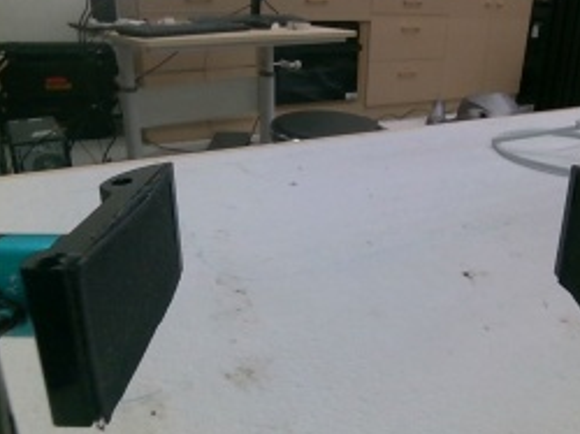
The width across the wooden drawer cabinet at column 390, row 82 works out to 227 millimeters.
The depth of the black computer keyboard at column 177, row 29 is 1467 millimeters.
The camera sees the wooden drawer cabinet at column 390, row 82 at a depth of 2729 millimeters.
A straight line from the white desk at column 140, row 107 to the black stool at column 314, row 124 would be 698 millimeters long.
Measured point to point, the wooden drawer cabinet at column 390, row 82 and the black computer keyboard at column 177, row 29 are 1494 millimeters apart.
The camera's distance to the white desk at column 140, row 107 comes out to 1741 millimeters.
